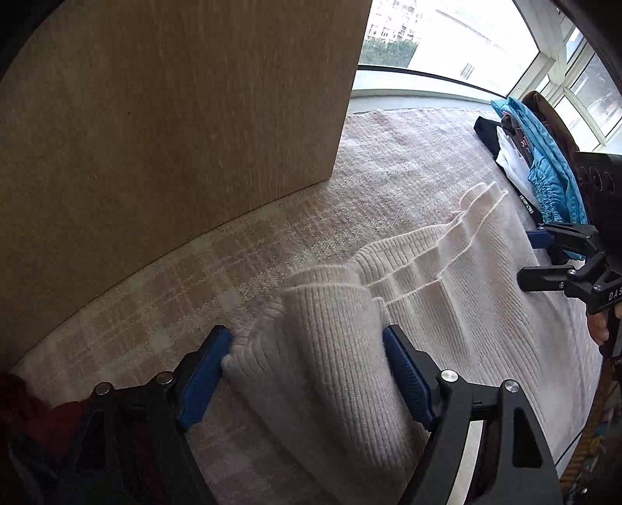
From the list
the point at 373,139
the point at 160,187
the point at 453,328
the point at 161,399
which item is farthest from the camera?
the point at 373,139

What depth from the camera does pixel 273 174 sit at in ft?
0.433

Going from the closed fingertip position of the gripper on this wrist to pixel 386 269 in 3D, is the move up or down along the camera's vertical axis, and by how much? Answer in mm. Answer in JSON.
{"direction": "up", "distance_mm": 30}

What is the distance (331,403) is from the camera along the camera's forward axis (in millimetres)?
83

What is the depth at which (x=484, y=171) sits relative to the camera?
21.8cm

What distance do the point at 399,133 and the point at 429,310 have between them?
178 millimetres

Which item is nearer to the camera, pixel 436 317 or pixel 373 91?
pixel 436 317

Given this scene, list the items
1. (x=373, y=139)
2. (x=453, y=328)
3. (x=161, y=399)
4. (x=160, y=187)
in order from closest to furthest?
(x=161, y=399) → (x=160, y=187) → (x=453, y=328) → (x=373, y=139)

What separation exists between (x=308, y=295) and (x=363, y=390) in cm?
4.5

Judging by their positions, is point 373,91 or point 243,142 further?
point 373,91

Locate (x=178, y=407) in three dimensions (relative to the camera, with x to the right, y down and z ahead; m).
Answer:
(-0.045, 0.051, 0.063)

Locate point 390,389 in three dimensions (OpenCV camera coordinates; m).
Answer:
(0.034, 0.053, 0.085)

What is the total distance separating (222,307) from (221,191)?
6.3 cm

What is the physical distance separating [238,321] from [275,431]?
0.205ft

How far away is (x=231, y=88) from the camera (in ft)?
0.240

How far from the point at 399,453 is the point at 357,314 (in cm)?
6.5

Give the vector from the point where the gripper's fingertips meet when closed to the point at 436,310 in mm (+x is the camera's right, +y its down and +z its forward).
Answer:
(84, -3, 6)

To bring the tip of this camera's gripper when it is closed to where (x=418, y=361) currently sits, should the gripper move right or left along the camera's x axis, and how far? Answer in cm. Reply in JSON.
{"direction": "right", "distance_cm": 4.6}

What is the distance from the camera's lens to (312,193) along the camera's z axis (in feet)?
0.525

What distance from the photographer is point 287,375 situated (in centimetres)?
9.5

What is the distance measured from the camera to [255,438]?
9.8 centimetres

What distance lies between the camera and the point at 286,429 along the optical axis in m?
0.095

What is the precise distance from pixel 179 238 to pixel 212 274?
30 millimetres

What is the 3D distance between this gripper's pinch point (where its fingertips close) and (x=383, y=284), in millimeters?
50

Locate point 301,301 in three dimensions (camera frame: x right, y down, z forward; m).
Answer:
(-0.002, 0.016, 0.097)

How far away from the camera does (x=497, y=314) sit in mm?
141

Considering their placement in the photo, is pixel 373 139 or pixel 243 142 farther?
pixel 373 139
